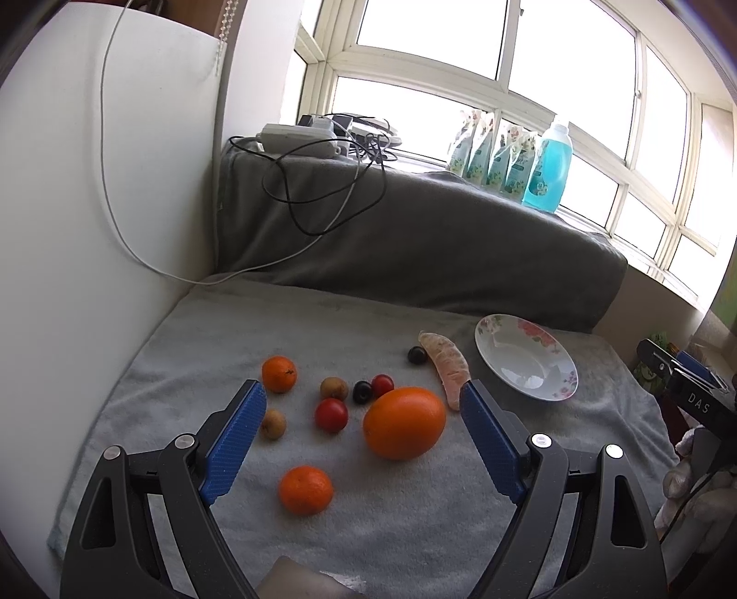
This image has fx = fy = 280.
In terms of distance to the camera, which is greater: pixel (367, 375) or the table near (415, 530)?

Farther: pixel (367, 375)

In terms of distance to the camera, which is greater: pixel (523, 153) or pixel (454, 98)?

Farther: pixel (454, 98)

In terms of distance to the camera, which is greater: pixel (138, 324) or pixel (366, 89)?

Farther: pixel (366, 89)

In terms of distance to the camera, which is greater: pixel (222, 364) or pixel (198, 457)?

Farther: pixel (222, 364)

